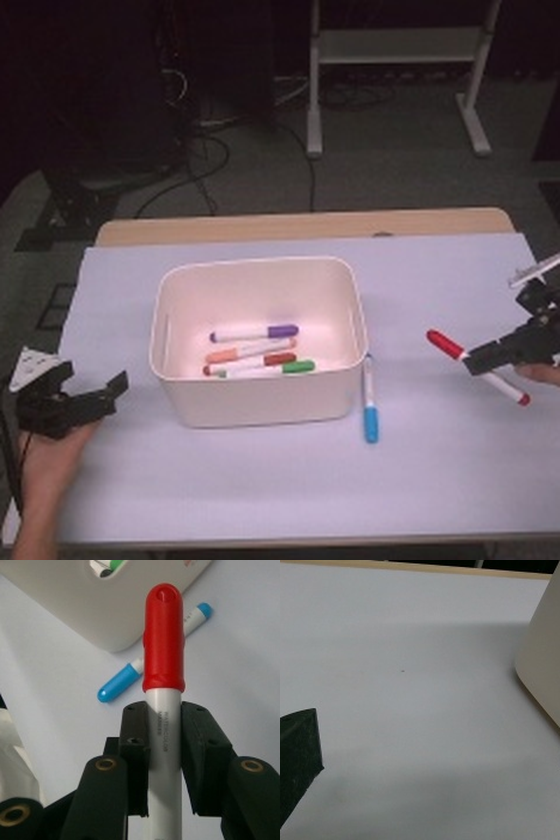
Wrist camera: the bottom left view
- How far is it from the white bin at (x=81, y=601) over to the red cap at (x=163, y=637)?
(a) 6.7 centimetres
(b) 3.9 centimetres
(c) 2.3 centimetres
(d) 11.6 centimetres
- (d) 11.6 centimetres
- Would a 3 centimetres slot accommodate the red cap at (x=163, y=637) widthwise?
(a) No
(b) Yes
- (b) Yes
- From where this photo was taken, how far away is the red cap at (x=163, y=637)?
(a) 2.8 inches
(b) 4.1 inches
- (b) 4.1 inches
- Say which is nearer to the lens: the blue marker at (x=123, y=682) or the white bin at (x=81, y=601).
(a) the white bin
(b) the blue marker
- (a) the white bin
